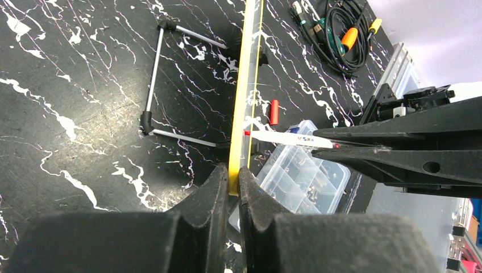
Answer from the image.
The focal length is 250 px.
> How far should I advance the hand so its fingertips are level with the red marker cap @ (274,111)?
20.8 centimetres
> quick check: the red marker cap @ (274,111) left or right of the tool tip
Right
